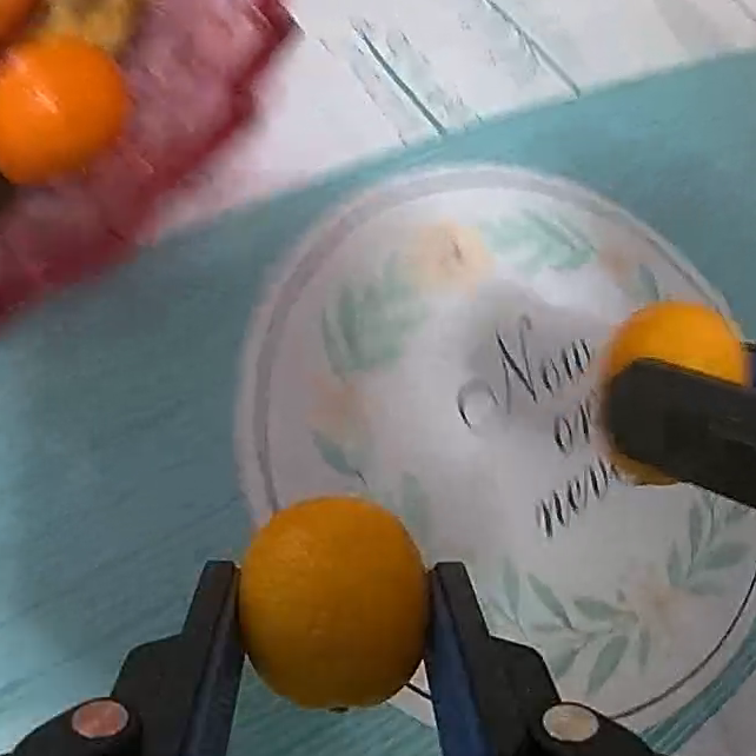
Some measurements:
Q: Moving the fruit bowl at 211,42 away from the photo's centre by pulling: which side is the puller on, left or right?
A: left
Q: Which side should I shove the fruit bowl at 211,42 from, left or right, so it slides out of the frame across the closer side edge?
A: right
